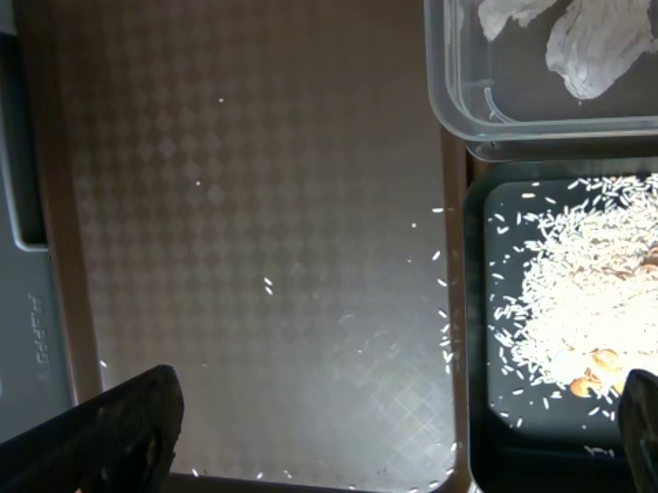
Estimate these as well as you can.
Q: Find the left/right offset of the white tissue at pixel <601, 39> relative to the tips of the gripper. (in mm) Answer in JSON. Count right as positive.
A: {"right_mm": 103}
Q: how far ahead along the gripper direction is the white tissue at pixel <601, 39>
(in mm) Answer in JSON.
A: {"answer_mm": 174}
